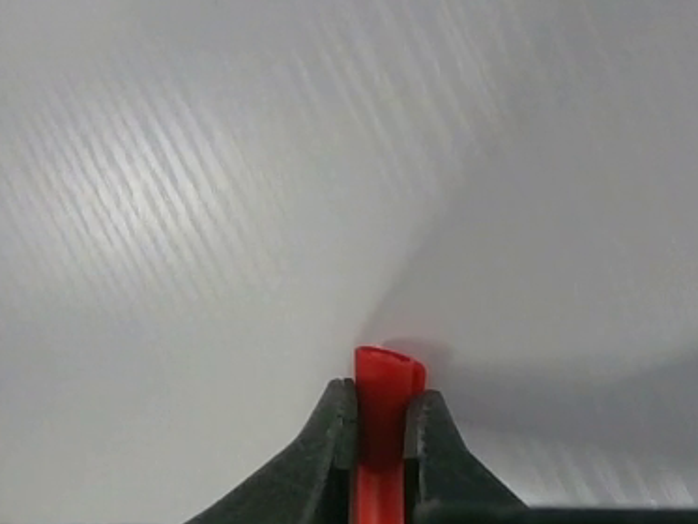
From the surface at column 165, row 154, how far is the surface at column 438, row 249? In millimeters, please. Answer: Roughly 62 millimeters.
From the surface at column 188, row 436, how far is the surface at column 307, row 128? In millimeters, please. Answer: Roughly 76 millimeters.
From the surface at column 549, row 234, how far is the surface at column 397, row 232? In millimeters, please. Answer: Roughly 30 millimeters.
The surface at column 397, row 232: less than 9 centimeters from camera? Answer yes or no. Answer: no
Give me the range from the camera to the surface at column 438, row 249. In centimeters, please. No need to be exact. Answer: Close to 15 centimeters.
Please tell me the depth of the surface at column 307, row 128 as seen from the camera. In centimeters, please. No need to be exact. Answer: 15 centimeters from the camera.
